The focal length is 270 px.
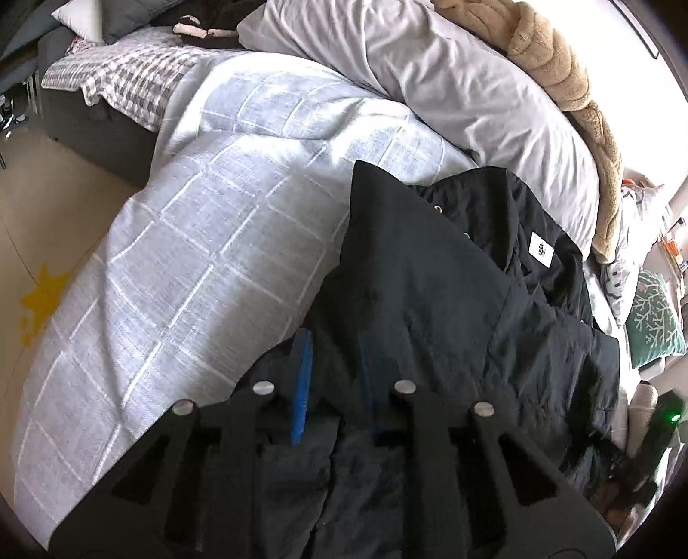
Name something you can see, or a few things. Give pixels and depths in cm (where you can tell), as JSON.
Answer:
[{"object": "black padded jacket", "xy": [430, 280], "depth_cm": 18.1}, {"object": "floor", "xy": [42, 241]}, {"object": "tan plush blanket", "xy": [572, 85]}, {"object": "light blue checked duvet", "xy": [193, 241], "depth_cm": 18.1}, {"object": "grey-white pillow", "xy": [430, 77], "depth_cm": 30.1}]

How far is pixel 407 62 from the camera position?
297mm

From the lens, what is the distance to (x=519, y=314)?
0.202 meters

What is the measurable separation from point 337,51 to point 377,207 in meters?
0.333

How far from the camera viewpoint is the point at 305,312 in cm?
19.0

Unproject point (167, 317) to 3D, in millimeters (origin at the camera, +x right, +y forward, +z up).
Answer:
(-113, 153, -29)

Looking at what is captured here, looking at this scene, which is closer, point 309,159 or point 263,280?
point 263,280

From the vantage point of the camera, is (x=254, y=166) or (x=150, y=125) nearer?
(x=254, y=166)

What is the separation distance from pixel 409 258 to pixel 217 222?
14.9 cm

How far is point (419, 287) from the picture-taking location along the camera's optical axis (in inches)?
6.95

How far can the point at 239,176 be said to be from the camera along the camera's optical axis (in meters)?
0.217

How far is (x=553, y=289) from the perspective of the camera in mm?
294

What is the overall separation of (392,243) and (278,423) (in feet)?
0.460

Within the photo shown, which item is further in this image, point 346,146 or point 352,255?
point 346,146

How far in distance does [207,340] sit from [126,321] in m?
0.063

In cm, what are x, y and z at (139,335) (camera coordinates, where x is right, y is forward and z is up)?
(-13.0, 13.9, -4.0)

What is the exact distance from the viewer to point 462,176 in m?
0.297

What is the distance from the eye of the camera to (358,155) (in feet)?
0.882
